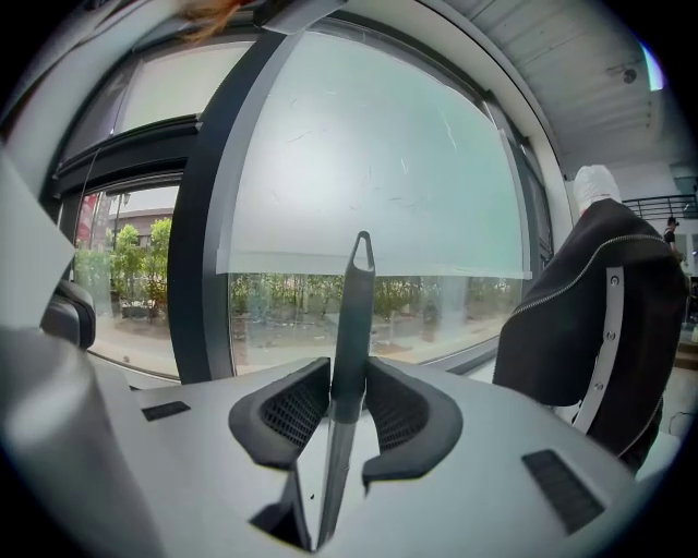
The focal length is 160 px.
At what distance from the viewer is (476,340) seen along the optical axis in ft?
2.525

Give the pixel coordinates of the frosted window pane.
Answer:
[371, 152]

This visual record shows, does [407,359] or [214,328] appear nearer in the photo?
[214,328]

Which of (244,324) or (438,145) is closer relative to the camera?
(244,324)

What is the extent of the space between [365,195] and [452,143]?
63.2cm

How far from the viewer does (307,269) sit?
0.402 metres

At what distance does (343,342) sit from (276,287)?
0.349 meters

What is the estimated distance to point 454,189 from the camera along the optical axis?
1.900ft

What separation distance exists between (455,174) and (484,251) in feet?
1.279

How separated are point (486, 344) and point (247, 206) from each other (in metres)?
1.191

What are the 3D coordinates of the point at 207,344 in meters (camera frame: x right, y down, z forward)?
(-0.254, 0.129, 0.234)

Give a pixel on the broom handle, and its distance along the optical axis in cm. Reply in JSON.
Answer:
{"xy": [354, 310], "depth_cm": 10.1}

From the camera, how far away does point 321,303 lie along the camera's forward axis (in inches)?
17.57

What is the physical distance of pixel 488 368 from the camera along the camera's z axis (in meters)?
0.545

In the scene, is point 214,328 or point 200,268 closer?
point 200,268

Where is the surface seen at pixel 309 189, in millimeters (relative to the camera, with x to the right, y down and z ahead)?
(-97, -224, 395)

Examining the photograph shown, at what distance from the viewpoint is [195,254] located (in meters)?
0.224

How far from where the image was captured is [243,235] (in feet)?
1.136

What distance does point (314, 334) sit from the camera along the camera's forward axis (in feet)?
1.458
